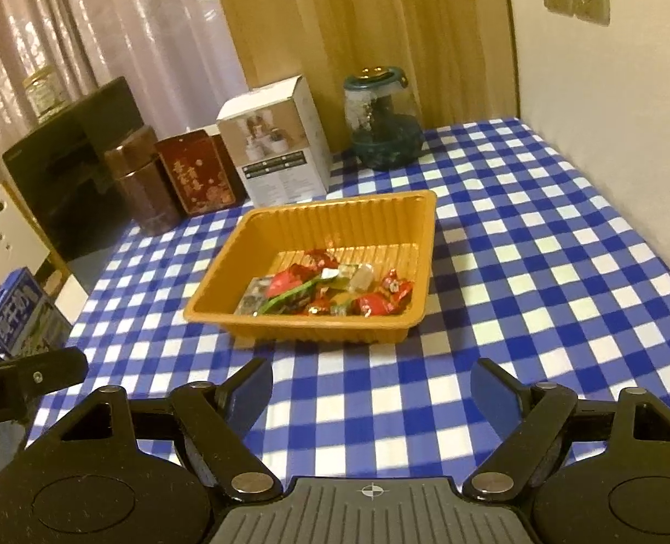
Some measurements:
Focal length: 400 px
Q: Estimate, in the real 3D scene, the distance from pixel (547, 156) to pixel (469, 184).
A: Best guess: 6.2 in.
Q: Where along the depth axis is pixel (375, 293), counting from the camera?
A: That's 17.7 in.
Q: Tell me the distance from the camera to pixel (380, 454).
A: That's 13.1 in.
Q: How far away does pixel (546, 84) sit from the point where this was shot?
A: Approximately 23.0 in.
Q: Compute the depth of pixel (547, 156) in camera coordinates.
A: 23.8 in.
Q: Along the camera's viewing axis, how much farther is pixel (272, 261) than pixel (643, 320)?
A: Just about 10.2 in.
